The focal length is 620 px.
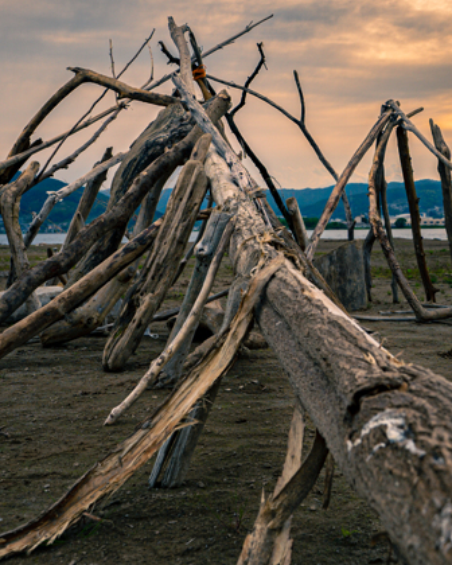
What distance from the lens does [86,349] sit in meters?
8.80

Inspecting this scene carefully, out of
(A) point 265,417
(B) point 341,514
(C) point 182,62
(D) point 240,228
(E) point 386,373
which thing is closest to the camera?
(E) point 386,373

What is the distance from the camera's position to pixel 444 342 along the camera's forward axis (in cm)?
853

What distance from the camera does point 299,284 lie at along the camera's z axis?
3.45 meters

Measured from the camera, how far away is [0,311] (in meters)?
6.73

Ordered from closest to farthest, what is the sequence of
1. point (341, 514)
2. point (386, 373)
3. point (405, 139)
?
point (386, 373)
point (341, 514)
point (405, 139)

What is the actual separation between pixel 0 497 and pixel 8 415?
1.87 m

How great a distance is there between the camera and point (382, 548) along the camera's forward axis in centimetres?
303

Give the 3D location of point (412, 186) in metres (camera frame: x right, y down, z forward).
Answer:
(3.07, -1.51, 10.26)

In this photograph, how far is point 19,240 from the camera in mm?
7872

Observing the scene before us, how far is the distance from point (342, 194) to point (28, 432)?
227 inches

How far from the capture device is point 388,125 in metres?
9.50

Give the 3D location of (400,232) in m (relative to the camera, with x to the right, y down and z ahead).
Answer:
(20.21, -5.44, 71.39)

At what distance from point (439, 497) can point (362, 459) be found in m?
0.43

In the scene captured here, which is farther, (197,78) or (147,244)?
(197,78)

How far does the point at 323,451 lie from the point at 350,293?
8475 mm

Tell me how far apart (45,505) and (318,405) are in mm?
2032

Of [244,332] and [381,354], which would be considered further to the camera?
[244,332]

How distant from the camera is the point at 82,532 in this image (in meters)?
3.36

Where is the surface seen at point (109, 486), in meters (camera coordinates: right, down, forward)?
(-0.60, 1.07, 3.15)

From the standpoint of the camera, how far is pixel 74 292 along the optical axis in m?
6.13

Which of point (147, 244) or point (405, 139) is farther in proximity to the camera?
point (405, 139)

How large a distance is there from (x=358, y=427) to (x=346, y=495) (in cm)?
190
